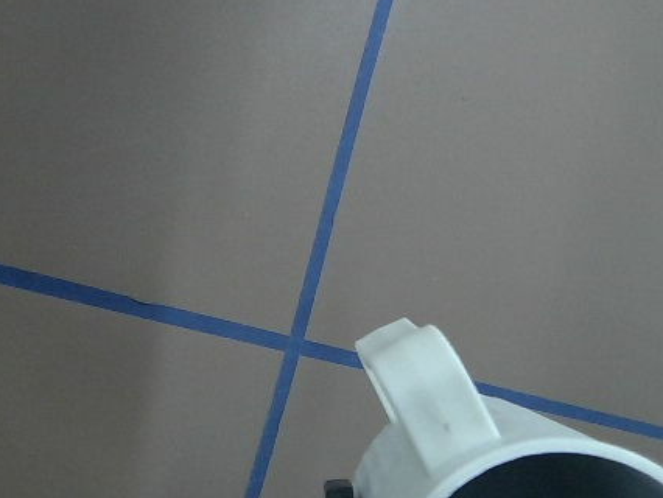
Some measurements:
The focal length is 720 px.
How far apart are the spot at [610, 397] and the spot at [491, 220] in real space, point to point (mm)? A rough figure will do. 175 millimetres
Is the spot at [109, 273] farther from the camera than the spot at [525, 66], or is it the other way around? The spot at [525, 66]
Let me know the depth of the spot at [377, 291]. I need it in mm. A rough figure will do. 464 millimetres
Would you say the spot at [610, 397] is behind the spot at [209, 249], depth-wise, from the camera's view? Yes
